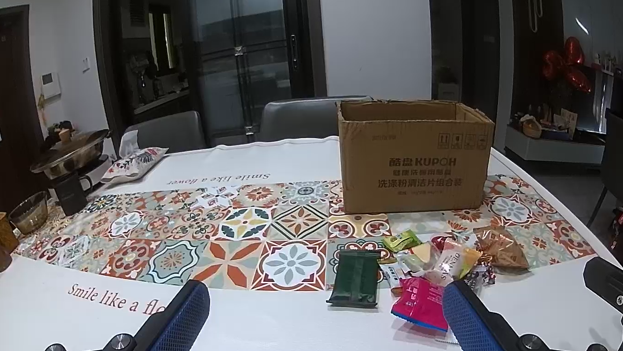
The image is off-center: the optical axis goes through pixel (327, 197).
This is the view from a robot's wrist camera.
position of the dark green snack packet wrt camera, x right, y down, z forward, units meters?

(0.033, 0.089, 0.301)

